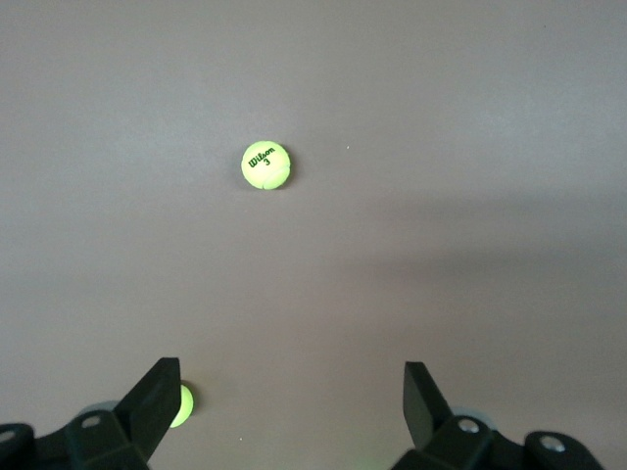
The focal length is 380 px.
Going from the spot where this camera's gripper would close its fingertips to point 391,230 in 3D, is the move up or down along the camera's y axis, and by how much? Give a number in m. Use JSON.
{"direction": "up", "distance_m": 0.076}

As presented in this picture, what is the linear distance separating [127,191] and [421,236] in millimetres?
463

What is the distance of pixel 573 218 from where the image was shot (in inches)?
22.91

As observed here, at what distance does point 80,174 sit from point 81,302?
20.9cm

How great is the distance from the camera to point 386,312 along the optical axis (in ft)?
2.017

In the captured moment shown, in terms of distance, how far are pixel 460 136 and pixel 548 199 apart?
6.60 inches

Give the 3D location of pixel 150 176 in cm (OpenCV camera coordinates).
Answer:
(-25.6, -9.7, 58.3)

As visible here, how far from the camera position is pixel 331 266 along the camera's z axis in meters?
0.603

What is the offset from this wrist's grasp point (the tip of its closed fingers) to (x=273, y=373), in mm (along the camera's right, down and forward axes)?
(-62, 164, 474)

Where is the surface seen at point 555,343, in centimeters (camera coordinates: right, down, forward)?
(39.4, 17.1, 61.9)

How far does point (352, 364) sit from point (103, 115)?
1.817ft

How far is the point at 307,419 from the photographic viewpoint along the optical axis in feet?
2.143

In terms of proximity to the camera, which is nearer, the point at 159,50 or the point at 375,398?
the point at 159,50

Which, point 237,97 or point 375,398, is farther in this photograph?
point 375,398

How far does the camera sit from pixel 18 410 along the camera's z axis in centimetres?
66.3

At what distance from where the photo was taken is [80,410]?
0.660 m

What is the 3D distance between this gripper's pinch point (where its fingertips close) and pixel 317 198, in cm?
43.8

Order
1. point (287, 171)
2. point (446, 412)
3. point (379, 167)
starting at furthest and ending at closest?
point (379, 167) → point (287, 171) → point (446, 412)

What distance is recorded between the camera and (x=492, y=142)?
564 millimetres

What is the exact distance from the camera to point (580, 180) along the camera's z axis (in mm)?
571

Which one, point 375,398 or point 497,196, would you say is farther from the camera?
point 375,398

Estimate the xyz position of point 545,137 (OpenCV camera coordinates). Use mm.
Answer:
(341, -152, 561)

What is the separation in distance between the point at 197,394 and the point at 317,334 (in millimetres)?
236

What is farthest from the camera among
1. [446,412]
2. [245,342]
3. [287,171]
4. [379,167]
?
[245,342]

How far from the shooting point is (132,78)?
55.8 centimetres

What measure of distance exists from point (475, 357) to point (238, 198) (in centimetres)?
46.5

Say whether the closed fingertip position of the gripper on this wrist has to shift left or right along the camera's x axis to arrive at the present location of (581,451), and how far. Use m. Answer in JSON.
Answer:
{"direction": "right", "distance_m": 0.081}
